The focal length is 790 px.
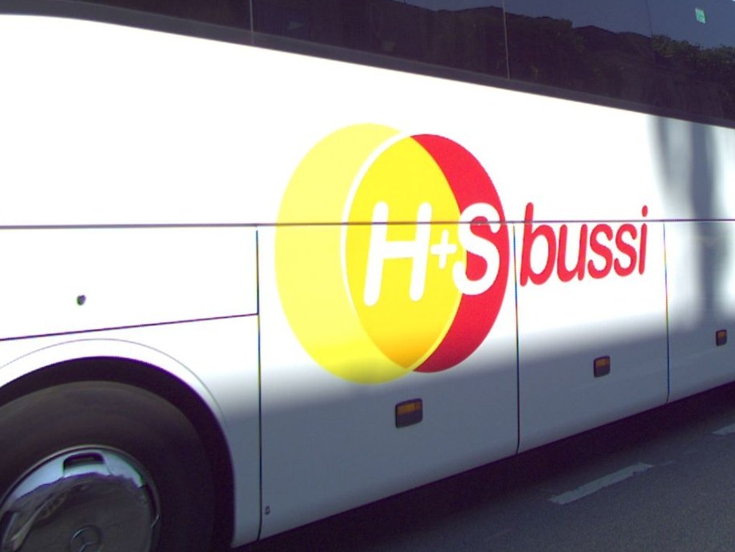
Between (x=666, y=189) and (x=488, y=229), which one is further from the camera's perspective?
(x=666, y=189)

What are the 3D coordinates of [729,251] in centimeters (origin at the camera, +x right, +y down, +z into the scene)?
(275, -18, 579)

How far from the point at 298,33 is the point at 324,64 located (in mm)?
223

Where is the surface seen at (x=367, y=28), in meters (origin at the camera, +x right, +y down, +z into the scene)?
(0.00, -1.09, 3.57)

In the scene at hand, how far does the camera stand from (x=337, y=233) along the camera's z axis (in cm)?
344

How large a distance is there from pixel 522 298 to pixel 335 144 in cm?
139

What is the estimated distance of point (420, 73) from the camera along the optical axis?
376cm

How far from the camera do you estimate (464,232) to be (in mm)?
3936

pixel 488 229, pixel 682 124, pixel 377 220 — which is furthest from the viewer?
pixel 682 124

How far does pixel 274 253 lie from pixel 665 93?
3412 mm

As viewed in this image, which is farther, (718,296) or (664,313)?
(718,296)

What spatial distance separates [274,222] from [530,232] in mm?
1630

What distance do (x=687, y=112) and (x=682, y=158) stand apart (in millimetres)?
318

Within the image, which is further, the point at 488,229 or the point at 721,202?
the point at 721,202

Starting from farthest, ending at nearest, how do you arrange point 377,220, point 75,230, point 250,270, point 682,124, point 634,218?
point 682,124
point 634,218
point 377,220
point 250,270
point 75,230

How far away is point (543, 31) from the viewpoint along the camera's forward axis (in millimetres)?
4147

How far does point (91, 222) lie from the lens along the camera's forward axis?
111 inches

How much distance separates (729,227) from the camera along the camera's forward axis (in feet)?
18.9

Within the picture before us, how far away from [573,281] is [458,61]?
1.45 metres

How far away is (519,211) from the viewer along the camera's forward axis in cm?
422

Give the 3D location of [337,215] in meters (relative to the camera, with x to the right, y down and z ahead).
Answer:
(-0.13, -0.26, 3.44)

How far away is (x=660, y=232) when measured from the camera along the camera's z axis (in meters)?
5.14

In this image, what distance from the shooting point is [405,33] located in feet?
11.7
